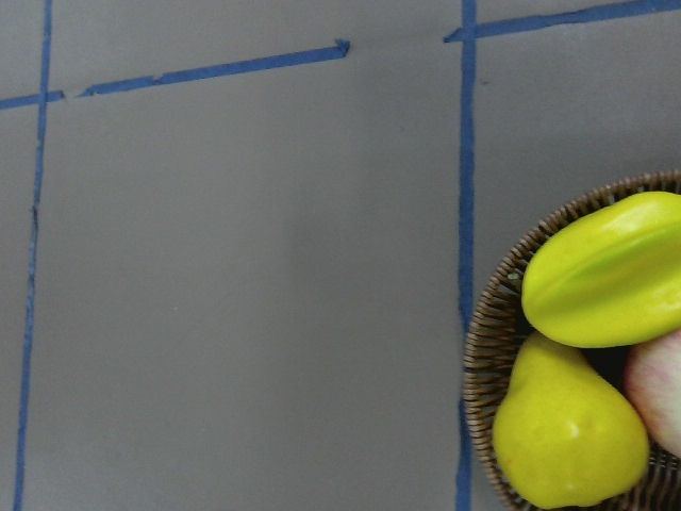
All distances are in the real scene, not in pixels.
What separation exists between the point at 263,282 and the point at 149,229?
11.9 centimetres

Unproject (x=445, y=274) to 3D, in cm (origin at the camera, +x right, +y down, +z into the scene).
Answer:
(7.1, 1.4, 33.9)

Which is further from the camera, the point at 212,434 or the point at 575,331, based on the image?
the point at 212,434

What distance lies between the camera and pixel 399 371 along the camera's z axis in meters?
0.345

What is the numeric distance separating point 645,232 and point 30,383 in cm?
50.3

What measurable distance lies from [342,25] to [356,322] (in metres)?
0.226

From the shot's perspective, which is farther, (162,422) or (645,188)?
(162,422)

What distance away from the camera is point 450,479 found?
1.081ft

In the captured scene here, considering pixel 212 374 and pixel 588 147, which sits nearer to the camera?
pixel 588 147

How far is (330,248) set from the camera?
1.207 ft

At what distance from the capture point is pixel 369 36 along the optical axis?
0.368m

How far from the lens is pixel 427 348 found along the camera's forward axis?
340 millimetres

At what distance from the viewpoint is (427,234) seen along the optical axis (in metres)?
0.345

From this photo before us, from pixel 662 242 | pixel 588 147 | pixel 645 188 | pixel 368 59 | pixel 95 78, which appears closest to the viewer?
pixel 662 242

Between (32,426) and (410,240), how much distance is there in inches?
15.21

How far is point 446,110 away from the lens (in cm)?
34.6

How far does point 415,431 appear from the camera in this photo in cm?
33.9

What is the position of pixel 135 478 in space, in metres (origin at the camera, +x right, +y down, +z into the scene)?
(-0.172, 0.187, 0.410)

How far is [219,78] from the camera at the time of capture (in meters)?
0.409

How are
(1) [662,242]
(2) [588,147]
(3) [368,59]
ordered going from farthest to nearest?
1. (3) [368,59]
2. (2) [588,147]
3. (1) [662,242]

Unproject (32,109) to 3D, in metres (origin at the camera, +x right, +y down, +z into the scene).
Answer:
(-0.300, -0.140, 0.475)

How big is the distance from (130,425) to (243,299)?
15.1 centimetres

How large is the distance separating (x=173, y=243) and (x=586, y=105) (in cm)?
32.6
